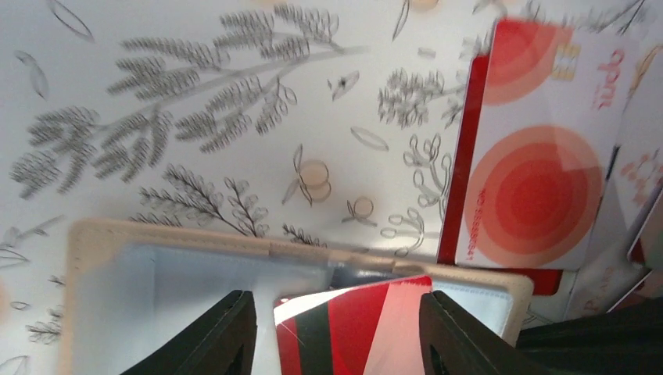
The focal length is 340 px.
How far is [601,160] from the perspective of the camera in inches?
4.84

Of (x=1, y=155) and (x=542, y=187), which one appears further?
(x=542, y=187)

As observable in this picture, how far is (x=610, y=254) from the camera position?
0.132 m

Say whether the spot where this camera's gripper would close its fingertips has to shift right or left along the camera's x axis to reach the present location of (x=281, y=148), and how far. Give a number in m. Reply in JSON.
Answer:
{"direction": "left", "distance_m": 0.018}

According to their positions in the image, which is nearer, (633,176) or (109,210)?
(109,210)

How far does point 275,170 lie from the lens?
0.109m

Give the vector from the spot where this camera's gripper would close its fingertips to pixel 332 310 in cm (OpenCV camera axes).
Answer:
(-0.2, 0.9, 2.2)

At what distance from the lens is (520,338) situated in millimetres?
132

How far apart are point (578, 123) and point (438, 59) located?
0.057 metres

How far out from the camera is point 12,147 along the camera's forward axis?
97mm

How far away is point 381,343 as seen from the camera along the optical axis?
12.0 centimetres

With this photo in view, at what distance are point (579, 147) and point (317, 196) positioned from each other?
0.096 m

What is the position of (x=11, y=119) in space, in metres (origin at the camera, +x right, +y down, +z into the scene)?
(-0.091, -0.019, 0.095)

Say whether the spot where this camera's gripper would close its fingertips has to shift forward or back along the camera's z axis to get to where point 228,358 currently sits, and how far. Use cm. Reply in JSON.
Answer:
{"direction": "back", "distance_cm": 2.2}

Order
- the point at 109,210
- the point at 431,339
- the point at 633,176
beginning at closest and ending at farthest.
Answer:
1. the point at 431,339
2. the point at 109,210
3. the point at 633,176

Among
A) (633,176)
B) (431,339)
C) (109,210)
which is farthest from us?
(633,176)

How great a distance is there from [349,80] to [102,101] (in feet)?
0.240

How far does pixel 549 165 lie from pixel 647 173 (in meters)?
0.042

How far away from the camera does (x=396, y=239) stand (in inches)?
4.70

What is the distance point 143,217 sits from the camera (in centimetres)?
10.6

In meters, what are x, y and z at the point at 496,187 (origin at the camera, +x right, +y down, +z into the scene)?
(0.058, 0.000, 0.120)

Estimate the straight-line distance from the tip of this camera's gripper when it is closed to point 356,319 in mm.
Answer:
27

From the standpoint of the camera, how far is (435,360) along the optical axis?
0.267ft

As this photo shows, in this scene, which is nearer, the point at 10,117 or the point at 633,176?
the point at 10,117

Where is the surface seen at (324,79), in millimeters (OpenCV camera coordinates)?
(-2, -33, 104)

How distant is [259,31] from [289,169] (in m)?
0.042
